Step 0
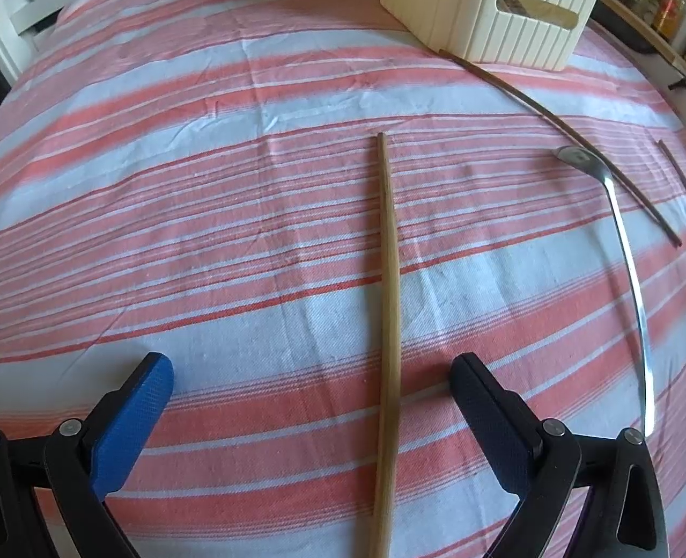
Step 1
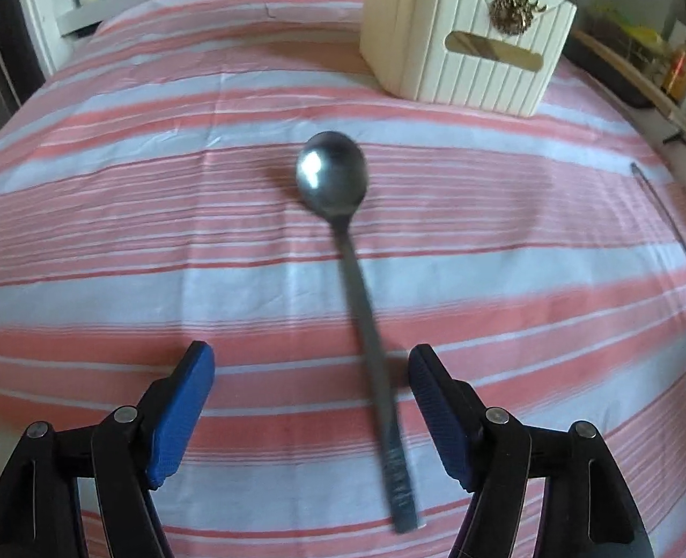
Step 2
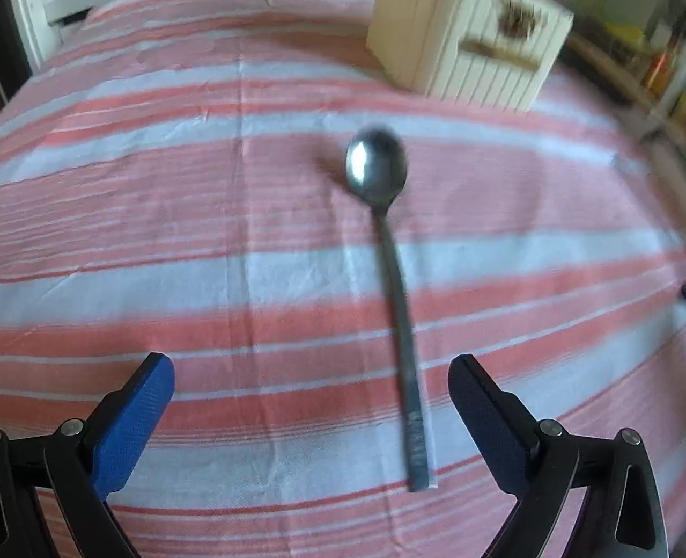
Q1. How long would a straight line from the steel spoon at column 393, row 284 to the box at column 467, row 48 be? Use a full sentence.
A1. Measured in 3D, the distance from the steel spoon at column 393, row 284 to the box at column 467, row 48 is 20.3 cm.

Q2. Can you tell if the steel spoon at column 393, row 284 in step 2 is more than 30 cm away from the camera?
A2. no

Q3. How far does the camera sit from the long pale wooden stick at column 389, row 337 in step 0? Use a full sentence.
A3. Measured from the camera, the long pale wooden stick at column 389, row 337 in step 0 is 11.6 cm away.

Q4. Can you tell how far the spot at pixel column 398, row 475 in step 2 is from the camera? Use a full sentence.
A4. Seen from the camera, the spot at pixel column 398, row 475 in step 2 lies at a depth of 11.1 cm.

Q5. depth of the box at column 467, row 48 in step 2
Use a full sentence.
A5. Along the camera's viewing axis, the box at column 467, row 48 in step 2 is 20.1 cm out.

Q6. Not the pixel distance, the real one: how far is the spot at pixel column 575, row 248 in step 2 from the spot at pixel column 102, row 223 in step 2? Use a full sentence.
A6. The direct distance between the spot at pixel column 575, row 248 in step 2 and the spot at pixel column 102, row 223 in step 2 works out to 29.6 cm.

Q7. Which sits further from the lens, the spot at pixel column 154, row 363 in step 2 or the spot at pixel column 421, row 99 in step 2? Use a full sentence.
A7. Between the spot at pixel column 421, row 99 in step 2 and the spot at pixel column 154, row 363 in step 2, the one lying at greater depth is the spot at pixel column 421, row 99 in step 2.

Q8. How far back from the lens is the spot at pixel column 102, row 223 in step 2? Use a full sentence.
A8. The spot at pixel column 102, row 223 in step 2 lies at roughly 13.9 cm from the camera.

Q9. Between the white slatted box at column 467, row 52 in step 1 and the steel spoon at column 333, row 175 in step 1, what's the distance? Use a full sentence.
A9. Taking depth into account, the white slatted box at column 467, row 52 in step 1 and the steel spoon at column 333, row 175 in step 1 are 15.7 cm apart.

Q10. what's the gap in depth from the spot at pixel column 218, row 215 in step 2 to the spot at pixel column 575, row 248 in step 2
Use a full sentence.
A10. The distance from the camera to the spot at pixel column 575, row 248 in step 2 exceeds that to the spot at pixel column 218, row 215 in step 2 by 3.7 cm.

